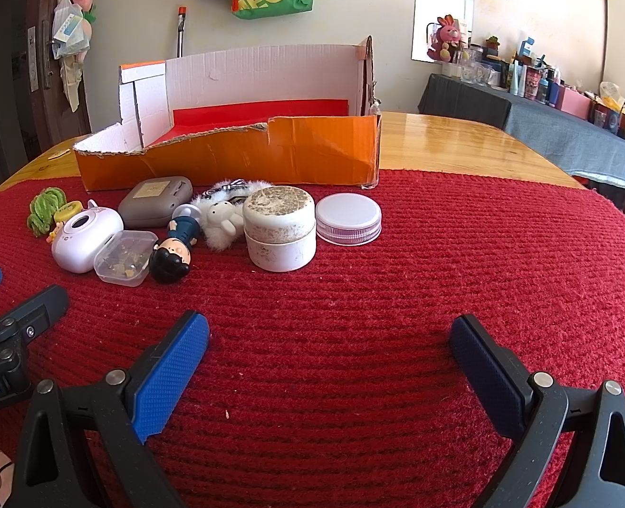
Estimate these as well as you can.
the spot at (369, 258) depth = 149 millimeters.
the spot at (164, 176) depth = 204 millimeters.
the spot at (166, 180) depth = 188 millimeters.
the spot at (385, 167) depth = 252 millimeters.
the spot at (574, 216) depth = 179 millimeters.
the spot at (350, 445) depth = 77 millimeters.
